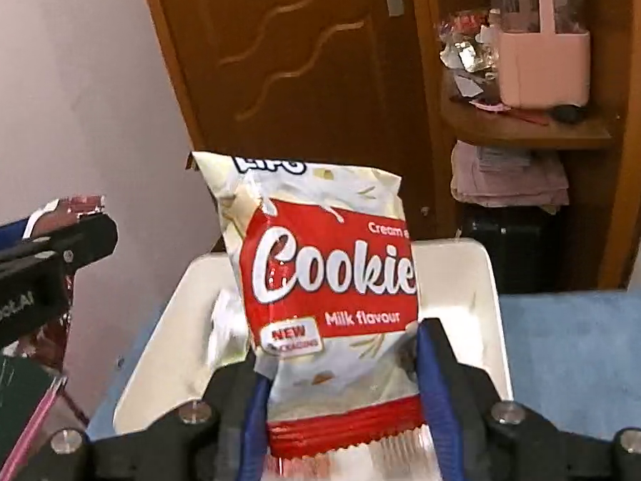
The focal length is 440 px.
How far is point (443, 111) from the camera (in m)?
0.820
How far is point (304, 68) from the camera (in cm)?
131.6
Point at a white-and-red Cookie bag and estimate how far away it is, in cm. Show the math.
Location: (318, 243)
Endpoints: (294, 161), (368, 441)
Size in the image = sqrt((368 - 294)**2 + (441 - 161)**2) = 290 px
True size ~ 7.4 cm
Distance from the camera = focal length * true size / size in the image = 440 * 7.4 / 290 = 11.2 cm
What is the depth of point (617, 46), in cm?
54.7
